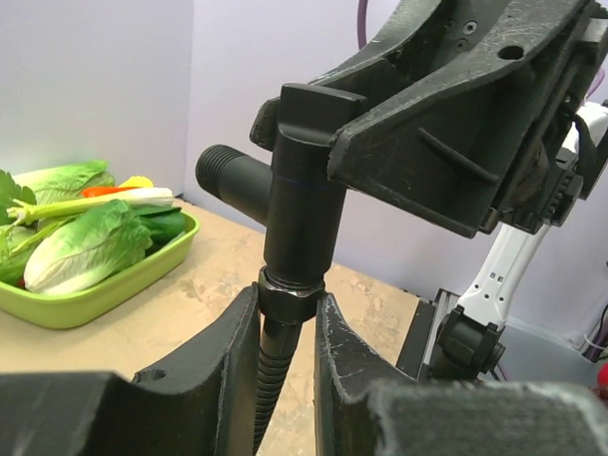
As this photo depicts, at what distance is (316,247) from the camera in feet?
0.42

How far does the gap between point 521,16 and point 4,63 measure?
74.7cm

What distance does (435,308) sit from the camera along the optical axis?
0.82m

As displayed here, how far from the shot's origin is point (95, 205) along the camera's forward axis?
0.65m

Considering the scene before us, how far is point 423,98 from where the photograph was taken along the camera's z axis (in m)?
0.12

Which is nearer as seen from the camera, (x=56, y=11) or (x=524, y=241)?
(x=524, y=241)

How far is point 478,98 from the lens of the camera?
14.1 centimetres

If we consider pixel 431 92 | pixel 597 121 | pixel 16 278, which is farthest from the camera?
pixel 16 278

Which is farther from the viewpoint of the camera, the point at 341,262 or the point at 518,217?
the point at 341,262

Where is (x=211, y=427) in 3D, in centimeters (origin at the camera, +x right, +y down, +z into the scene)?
(-1.6, 3.5, 6.7)

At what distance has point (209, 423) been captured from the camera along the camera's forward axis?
0.07m

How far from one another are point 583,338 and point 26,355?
961mm

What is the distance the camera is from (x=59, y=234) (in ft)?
1.78

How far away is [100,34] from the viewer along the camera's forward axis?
0.73 metres

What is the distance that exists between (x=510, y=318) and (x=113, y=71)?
96.7 cm

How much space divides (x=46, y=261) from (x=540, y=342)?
872 millimetres

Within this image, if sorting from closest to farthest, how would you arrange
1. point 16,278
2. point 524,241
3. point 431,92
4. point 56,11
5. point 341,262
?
point 431,92, point 524,241, point 16,278, point 56,11, point 341,262

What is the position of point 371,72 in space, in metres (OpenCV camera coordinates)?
(0.025, -0.057, 0.143)

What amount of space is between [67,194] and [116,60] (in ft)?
0.96

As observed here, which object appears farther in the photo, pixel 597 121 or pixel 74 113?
pixel 74 113

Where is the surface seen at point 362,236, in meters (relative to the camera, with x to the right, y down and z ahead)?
(0.139, 0.021, 0.916)

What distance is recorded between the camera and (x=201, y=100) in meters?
0.99

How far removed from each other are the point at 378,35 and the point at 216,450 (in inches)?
6.18
